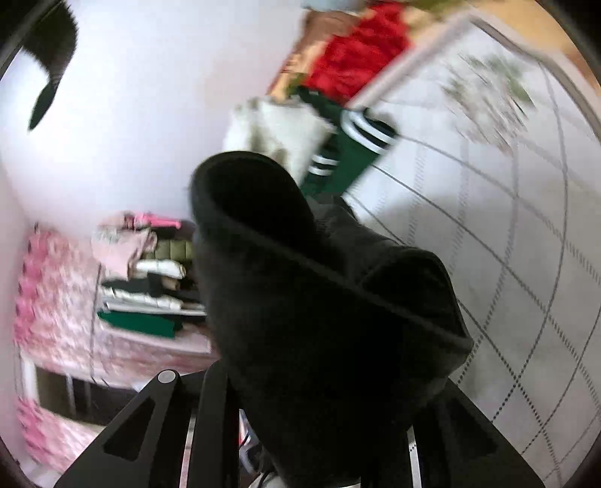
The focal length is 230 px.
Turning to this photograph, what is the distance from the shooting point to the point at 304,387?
2.40 inches

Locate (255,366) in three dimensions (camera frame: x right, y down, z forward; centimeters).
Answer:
(-1.5, 3.6, 6.4)

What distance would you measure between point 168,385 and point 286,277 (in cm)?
6.3

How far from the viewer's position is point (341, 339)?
2.39 inches

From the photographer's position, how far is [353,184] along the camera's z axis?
396mm

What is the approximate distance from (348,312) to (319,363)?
18 mm

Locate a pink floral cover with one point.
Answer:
(56,300)

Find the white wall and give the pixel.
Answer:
[150, 112]

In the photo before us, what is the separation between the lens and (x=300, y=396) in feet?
0.20

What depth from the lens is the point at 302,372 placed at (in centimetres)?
6.1

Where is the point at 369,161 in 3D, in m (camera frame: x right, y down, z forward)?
(0.108, -0.153, 0.363)

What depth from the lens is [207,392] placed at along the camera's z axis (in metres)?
0.07

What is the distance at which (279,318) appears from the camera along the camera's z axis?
62 millimetres

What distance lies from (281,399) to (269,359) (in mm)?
15

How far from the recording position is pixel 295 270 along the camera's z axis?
0.06m

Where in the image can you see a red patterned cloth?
[357,56]
